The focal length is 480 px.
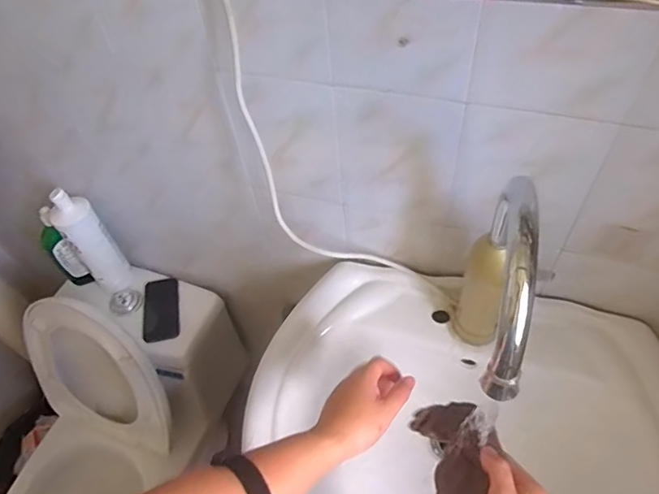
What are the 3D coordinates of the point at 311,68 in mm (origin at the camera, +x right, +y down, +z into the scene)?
(-20, -202, 545)

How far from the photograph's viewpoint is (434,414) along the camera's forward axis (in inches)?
22.88

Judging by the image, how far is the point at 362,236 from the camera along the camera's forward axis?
756 millimetres

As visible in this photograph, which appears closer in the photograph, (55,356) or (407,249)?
(407,249)

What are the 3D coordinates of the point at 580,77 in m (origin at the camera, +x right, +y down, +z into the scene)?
(0.240, -0.162, 0.460)

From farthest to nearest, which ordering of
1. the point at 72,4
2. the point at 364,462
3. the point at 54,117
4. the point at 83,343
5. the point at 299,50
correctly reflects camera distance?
1. the point at 83,343
2. the point at 54,117
3. the point at 364,462
4. the point at 72,4
5. the point at 299,50

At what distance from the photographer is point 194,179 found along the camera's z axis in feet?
2.613

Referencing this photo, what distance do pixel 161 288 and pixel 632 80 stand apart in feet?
2.951

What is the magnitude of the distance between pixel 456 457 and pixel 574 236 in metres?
0.310

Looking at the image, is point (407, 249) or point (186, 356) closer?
point (407, 249)

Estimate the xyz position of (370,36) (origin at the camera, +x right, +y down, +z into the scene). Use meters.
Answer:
(0.041, -0.215, 0.491)

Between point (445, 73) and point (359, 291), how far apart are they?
0.371m

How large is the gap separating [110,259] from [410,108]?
722mm

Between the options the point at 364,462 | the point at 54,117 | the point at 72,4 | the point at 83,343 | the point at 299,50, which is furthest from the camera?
the point at 83,343

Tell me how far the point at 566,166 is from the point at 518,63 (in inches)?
5.13

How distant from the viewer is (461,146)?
56.4cm

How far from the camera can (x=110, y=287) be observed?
1.018m

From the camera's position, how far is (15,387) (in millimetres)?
1295

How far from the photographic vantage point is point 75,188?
0.949m

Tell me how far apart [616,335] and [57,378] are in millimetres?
1040

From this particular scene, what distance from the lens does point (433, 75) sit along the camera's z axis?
1.644 feet

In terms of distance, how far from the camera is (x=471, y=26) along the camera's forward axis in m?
0.458

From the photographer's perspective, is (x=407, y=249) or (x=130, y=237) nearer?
(x=407, y=249)
